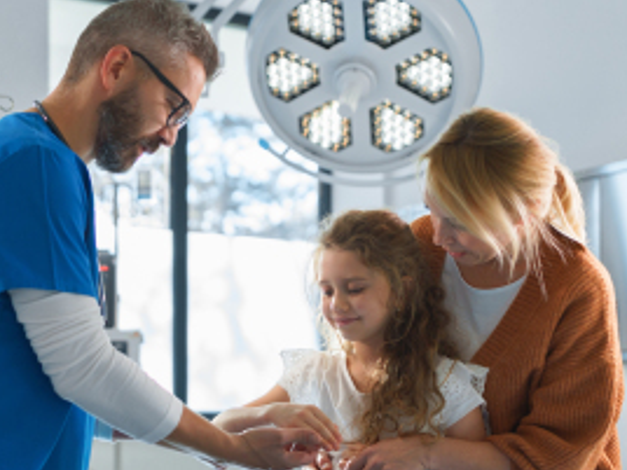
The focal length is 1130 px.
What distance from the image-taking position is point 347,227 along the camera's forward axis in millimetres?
1870

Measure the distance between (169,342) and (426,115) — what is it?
13.4 ft

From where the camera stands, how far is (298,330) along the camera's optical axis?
6.28 meters

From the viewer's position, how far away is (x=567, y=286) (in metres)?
1.68

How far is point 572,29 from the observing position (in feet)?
18.1

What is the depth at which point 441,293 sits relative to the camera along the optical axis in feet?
5.92

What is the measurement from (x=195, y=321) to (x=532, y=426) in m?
4.36

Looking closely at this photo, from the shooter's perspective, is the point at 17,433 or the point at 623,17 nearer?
the point at 17,433

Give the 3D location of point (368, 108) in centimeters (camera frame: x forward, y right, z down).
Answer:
(190, 9, -21)

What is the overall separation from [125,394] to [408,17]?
32.1 inches

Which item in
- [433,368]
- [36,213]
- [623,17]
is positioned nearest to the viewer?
[36,213]

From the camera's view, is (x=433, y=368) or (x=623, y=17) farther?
(x=623, y=17)

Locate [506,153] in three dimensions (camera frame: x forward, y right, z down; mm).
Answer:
(1672, 274, -117)

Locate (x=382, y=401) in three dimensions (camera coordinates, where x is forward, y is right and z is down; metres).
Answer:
(1.73, 0.10, 0.25)

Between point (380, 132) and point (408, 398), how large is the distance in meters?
0.46

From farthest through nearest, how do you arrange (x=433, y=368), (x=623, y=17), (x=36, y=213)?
(x=623, y=17)
(x=433, y=368)
(x=36, y=213)

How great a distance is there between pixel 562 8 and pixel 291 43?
3973mm

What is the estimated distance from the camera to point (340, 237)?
1.88 meters

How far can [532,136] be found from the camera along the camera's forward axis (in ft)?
5.66

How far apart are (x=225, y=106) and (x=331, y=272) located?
4370mm

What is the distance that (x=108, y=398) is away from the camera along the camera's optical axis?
52.9 inches

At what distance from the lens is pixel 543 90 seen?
5585 millimetres

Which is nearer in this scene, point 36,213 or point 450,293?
point 36,213
